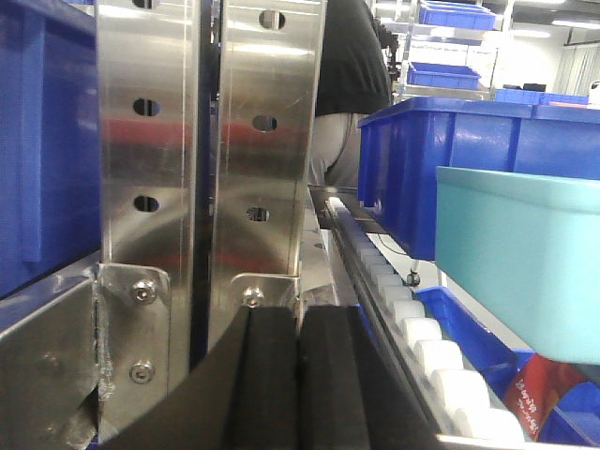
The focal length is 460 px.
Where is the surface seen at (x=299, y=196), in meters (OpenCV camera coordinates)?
(0.006, -0.005, 0.246)

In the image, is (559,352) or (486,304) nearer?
(559,352)

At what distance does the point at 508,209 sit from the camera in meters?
0.314

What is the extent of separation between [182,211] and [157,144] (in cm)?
3.6

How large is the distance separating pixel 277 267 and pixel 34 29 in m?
0.177

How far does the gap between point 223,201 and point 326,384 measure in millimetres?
170

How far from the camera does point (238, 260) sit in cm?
25.6

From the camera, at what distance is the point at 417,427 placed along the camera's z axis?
7.5 cm

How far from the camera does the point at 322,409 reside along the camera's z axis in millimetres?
77

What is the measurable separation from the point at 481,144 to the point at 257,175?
318 mm

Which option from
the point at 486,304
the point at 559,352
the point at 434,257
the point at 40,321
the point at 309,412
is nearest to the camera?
the point at 309,412

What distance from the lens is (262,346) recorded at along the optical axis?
100 mm

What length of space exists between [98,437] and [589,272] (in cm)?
29.4

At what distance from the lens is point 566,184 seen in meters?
0.257

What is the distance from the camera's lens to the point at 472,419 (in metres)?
0.255

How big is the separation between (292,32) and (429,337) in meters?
0.233

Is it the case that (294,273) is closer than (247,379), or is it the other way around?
(247,379)

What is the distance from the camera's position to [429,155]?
1.572 feet

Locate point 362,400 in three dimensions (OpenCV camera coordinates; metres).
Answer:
(0.013, 0.034, 0.080)

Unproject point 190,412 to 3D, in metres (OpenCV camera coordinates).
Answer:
(-0.016, 0.034, 0.077)

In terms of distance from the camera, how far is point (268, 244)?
254 millimetres

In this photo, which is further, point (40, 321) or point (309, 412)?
point (40, 321)

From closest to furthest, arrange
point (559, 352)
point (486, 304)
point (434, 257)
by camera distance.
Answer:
point (559, 352), point (486, 304), point (434, 257)
